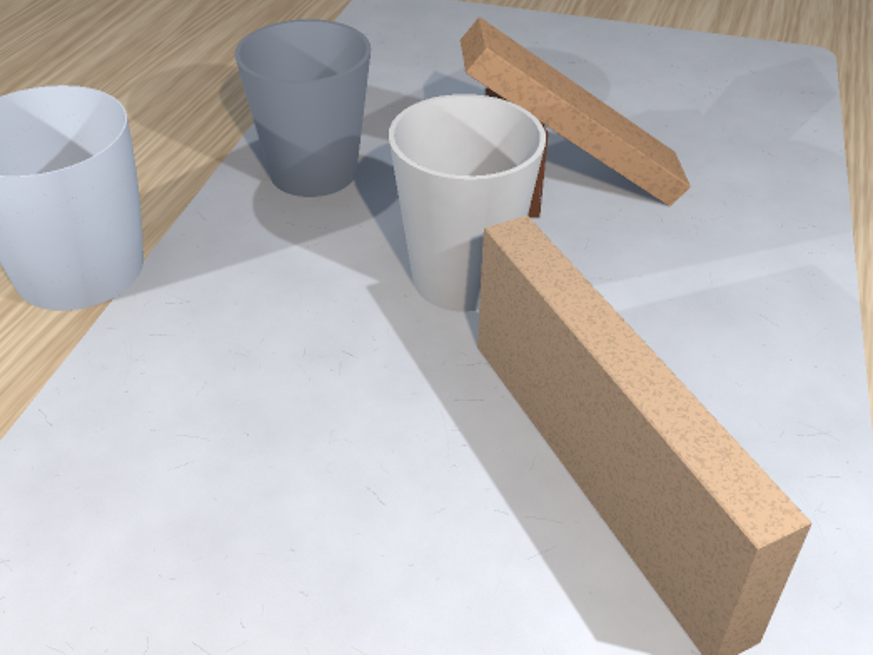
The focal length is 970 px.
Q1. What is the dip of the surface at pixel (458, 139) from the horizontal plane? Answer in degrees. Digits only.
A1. 83

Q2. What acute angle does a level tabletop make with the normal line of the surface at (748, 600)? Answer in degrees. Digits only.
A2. 0

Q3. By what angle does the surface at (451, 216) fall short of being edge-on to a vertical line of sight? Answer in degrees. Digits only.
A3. 7

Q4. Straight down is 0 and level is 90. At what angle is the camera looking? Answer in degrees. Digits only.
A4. 46

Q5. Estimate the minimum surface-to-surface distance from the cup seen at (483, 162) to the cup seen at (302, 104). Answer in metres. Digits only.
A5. 0.064

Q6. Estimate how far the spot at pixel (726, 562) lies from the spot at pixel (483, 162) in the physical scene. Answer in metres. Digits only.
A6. 0.273

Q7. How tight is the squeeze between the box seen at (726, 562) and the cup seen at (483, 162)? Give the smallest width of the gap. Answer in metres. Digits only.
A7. 0.017

